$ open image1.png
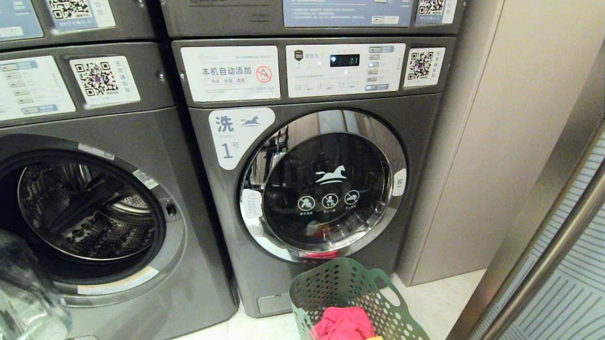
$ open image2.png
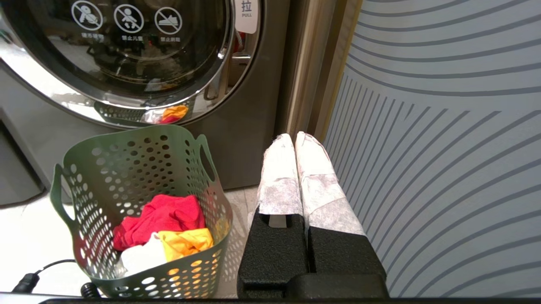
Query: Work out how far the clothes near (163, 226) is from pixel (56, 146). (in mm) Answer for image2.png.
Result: About 348 millimeters.
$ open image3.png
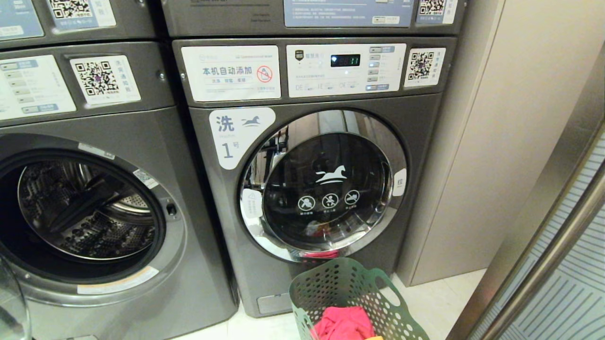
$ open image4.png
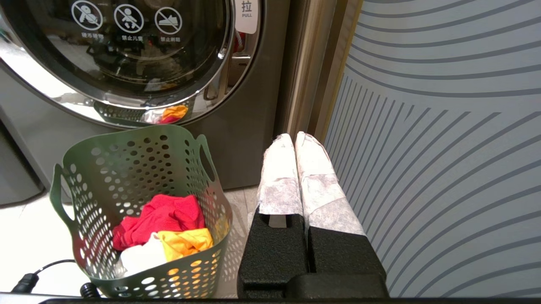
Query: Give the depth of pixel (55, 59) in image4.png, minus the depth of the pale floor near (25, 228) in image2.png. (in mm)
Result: -208 millimeters.
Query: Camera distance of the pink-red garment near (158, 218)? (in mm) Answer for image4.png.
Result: About 672 millimeters.
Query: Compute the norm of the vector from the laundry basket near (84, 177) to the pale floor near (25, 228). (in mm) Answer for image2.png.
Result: About 338 millimeters.
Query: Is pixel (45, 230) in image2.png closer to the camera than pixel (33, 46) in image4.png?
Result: No.
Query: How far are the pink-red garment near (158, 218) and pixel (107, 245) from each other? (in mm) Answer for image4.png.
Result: About 127 millimeters.
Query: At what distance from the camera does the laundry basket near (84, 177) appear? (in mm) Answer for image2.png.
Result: About 628 millimeters.
